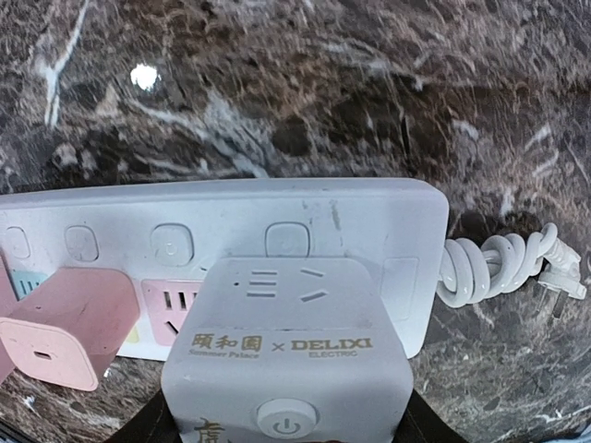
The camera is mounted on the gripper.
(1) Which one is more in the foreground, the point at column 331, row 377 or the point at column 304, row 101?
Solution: The point at column 331, row 377.
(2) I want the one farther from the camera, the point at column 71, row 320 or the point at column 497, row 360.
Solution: The point at column 497, row 360.
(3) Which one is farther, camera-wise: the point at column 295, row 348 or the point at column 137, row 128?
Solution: The point at column 137, row 128.
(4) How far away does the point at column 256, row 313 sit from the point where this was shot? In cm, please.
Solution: Approximately 7.8 centimetres.
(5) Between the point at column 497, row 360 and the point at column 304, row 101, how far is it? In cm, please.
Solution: Approximately 20.4 centimetres.
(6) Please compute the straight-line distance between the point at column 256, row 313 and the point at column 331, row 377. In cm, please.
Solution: Approximately 2.7 centimetres.
